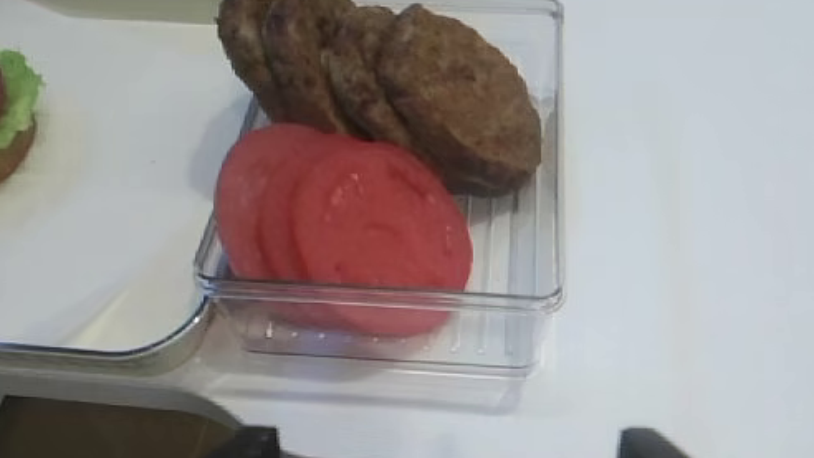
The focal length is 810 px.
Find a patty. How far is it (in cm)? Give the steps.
Pixel: (459, 96)
Edges: (398, 17), (524, 181)
Size in pixels = √((524 − 398)² + (181 − 17)²) = 207 px
Real size ≈ 9.4 cm
Depth = focal length × real size ÷ size in pixels = 810 × 9.4 ÷ 207 = 36.8 cm
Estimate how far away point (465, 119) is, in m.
0.36
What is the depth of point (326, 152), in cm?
33.0
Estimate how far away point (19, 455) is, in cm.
120.7
